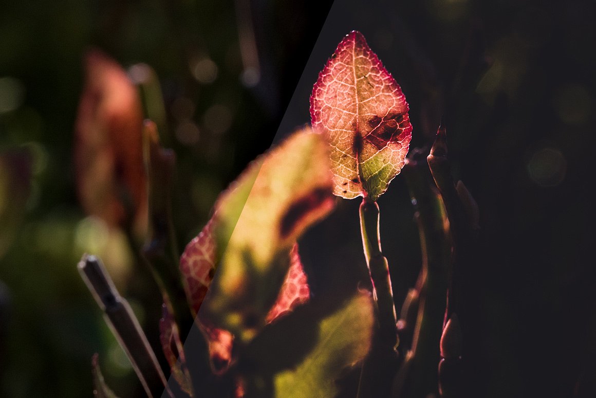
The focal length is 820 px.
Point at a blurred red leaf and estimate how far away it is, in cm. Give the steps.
Pixel: (110, 145)
Edges: (97, 50), (117, 223)
Span in pixels = √((117 − 97)² + (223 − 50)²) = 174 px
Real span ≈ 2.4 cm
Distance = focal length × real span / span in pixels = 820 × 2.4 / 174 = 11.3 cm
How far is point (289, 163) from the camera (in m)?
0.096
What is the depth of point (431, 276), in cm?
9.9
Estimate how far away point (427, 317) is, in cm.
10.0
